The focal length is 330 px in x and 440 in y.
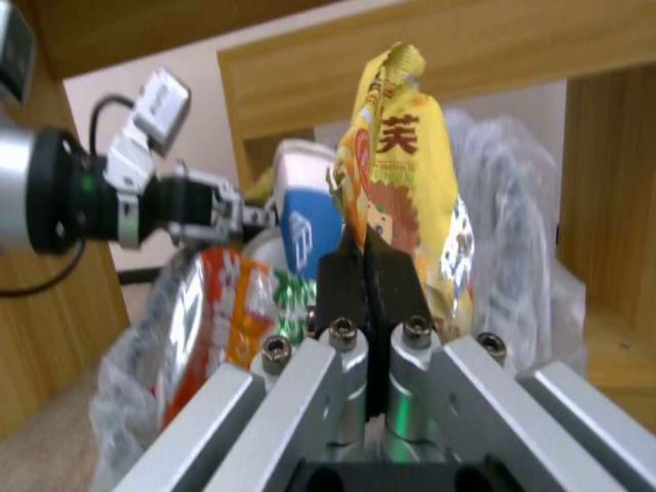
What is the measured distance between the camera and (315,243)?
17.5 cm

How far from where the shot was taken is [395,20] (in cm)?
37.7

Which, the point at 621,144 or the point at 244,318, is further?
the point at 621,144

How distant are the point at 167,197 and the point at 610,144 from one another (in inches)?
26.18

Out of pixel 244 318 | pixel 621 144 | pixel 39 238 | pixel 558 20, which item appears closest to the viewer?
pixel 244 318

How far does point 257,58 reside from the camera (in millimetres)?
411

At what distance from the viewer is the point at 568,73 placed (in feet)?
1.202

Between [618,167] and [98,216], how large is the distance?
693 millimetres

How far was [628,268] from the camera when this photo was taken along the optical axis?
0.518 m

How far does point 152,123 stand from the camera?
22.4cm

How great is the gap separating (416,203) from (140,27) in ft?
2.814

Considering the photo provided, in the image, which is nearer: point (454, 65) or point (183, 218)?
point (183, 218)

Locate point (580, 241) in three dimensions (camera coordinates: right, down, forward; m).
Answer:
(0.500, -0.003, 0.653)

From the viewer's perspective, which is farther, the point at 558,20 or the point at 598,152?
the point at 598,152

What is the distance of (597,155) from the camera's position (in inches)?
22.85

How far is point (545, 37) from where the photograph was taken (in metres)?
0.365

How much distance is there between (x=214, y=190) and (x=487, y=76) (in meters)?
0.327

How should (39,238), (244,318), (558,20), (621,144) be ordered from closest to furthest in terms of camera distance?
(244,318) < (39,238) < (558,20) < (621,144)

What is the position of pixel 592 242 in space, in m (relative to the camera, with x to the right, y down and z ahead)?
(0.492, -0.002, 0.613)

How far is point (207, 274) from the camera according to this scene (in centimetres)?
13.7

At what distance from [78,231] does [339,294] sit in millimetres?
188

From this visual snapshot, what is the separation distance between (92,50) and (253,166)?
648 millimetres

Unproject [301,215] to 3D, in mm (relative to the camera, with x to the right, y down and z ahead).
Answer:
(-14, -11, 179)
